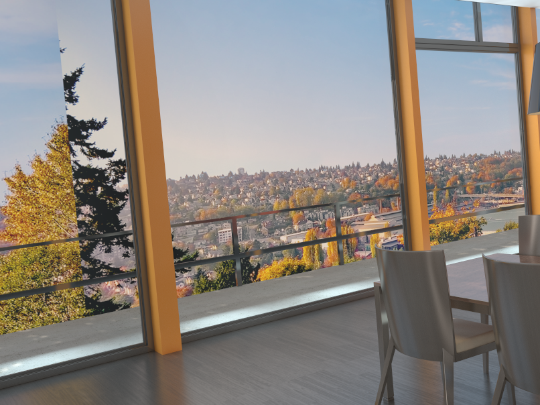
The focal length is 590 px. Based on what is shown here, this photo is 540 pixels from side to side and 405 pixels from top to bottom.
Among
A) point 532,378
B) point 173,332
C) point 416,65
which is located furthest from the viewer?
point 416,65

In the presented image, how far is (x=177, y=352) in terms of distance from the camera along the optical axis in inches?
192

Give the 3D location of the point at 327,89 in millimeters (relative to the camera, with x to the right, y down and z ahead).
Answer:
(578, -1142, 6017)

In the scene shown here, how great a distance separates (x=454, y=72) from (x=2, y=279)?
17.7 ft

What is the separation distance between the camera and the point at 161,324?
482cm

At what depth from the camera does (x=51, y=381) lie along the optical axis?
4.38m

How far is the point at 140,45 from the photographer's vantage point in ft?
15.5

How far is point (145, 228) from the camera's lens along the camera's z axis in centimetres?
486

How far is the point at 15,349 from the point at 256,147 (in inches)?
105

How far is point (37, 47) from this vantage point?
14.6 feet

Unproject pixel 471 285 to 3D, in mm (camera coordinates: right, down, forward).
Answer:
(1093, 451, 3275)

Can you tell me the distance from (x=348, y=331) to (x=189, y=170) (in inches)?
76.1

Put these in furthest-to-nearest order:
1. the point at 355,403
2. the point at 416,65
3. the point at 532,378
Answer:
the point at 416,65 → the point at 355,403 → the point at 532,378

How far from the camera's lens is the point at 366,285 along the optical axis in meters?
6.32

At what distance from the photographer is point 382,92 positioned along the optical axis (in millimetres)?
6437

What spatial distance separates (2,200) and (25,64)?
1.04m

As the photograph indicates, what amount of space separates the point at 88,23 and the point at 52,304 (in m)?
2.23

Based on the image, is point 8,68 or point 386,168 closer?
point 8,68

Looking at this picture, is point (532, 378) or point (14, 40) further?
point (14, 40)

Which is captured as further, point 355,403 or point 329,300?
point 329,300

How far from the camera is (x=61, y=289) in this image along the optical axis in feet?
15.0

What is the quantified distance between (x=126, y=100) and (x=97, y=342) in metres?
1.97

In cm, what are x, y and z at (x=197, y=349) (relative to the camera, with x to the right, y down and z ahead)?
(-60, 121, 492)
